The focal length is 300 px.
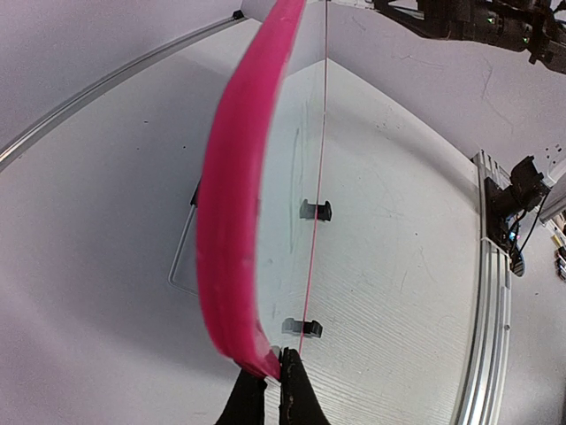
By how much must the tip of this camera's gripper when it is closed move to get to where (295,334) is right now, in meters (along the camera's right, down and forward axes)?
(0.022, 0.087, 0.216)

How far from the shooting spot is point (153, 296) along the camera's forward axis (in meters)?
0.284

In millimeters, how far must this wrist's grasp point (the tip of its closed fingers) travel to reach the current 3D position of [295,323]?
237

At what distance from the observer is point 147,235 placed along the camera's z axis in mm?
316

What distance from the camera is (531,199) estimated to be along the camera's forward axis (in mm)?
451

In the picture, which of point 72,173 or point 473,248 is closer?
point 72,173

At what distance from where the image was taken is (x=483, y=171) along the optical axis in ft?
2.060

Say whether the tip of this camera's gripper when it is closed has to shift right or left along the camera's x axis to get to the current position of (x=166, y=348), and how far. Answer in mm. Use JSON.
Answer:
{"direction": "left", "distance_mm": 108}

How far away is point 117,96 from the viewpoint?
40.7 cm

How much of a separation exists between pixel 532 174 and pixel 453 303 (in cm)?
32.0

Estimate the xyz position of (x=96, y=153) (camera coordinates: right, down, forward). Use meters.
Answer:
(-0.236, -0.070, 0.345)

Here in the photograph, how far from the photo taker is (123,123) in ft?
1.260

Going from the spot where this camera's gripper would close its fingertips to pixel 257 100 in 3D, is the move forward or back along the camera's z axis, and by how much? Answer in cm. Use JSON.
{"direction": "back", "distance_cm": 3.8}

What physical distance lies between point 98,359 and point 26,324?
0.289 ft

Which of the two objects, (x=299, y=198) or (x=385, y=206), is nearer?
(x=299, y=198)

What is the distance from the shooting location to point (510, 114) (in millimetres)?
559

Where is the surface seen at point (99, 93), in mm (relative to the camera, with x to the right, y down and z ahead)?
(-282, -182, 403)

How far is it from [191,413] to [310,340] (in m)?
0.151

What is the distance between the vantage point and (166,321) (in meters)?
0.276

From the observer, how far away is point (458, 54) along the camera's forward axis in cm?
53.7

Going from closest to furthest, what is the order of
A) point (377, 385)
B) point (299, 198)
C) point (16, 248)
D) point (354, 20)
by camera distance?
1. point (16, 248)
2. point (377, 385)
3. point (299, 198)
4. point (354, 20)

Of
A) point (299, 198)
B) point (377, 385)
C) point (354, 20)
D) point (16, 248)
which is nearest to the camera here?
point (16, 248)

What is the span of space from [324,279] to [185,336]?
0.580ft

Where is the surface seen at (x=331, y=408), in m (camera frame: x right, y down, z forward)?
(0.061, 0.220, 0.275)

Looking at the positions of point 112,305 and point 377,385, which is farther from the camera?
point 377,385

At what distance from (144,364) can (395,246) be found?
1.199ft

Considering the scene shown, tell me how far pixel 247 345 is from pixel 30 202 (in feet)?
1.201
